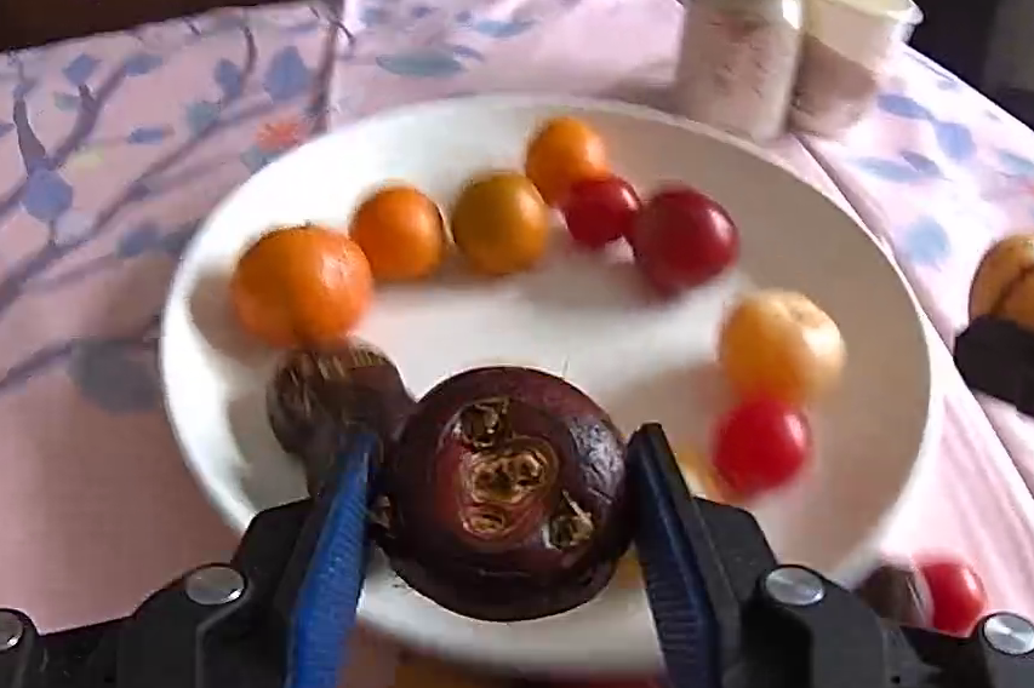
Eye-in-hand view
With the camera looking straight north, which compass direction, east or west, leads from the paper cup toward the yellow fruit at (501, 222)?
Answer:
West
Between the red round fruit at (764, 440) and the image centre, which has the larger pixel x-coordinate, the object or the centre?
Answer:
The object
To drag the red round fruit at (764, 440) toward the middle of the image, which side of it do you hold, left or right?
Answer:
Left
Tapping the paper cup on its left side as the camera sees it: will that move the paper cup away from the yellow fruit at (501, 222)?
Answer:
Yes
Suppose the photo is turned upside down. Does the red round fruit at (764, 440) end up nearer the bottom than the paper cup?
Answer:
No
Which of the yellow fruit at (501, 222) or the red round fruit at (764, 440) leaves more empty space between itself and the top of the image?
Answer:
The red round fruit
